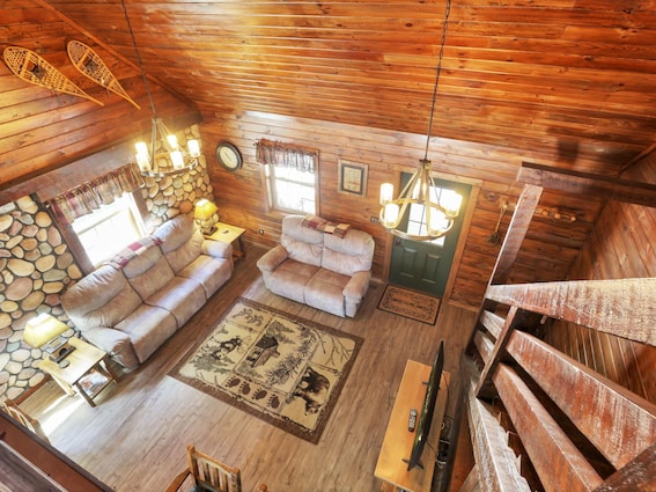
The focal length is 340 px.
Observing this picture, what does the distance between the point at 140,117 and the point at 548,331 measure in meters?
5.27

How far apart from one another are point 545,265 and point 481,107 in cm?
214

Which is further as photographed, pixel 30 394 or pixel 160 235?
pixel 160 235

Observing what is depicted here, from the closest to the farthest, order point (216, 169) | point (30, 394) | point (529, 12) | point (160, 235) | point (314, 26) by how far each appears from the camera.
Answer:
point (529, 12)
point (314, 26)
point (30, 394)
point (160, 235)
point (216, 169)

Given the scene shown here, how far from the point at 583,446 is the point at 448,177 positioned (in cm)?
296

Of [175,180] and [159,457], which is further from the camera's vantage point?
[175,180]

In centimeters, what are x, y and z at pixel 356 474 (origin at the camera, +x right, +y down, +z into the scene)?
(27, 209, 309)

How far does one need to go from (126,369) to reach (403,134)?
4.21 metres

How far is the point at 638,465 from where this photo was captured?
52 centimetres

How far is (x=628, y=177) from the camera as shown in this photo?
2915 mm

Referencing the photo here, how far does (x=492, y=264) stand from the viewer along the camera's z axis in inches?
166

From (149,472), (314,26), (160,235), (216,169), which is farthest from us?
(216,169)

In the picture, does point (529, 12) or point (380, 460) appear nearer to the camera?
point (529, 12)

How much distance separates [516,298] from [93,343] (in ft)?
14.4

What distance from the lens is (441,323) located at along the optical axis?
4.53 m

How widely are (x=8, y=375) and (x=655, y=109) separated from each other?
238 inches

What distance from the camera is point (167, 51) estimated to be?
340 centimetres

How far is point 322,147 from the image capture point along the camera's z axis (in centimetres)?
452

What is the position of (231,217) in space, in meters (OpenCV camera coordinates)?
(-1.68, -0.51, 6.03)

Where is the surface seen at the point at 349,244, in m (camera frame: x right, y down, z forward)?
(0.31, -0.02, 4.71)

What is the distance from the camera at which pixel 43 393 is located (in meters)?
3.83

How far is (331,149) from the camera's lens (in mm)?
4475

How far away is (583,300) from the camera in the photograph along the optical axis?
962 millimetres
